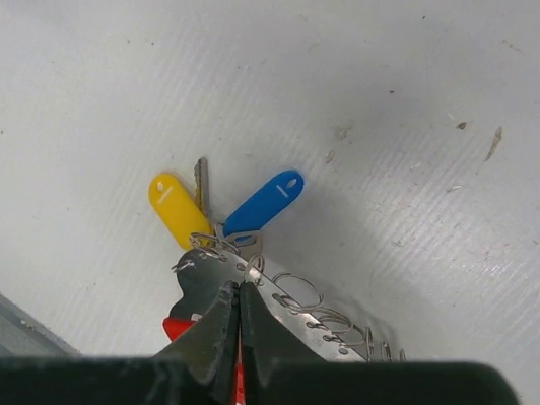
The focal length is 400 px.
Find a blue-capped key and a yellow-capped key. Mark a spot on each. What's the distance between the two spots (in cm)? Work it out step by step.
Blue-capped key: pixel (281, 190), depth ≈ 20.3 cm
Yellow-capped key: pixel (172, 200), depth ≈ 21.8 cm
Difference in the image plane ≈ 5.9 cm
Depth difference = 21.8 − 20.3 = 1.5 cm
Total distance = √(difference in the image plane² + depth difference²) = √(5.9² + 1.5²) = 6.1 cm
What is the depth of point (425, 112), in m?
0.18
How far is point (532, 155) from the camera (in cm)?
17.5
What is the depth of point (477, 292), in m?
0.19
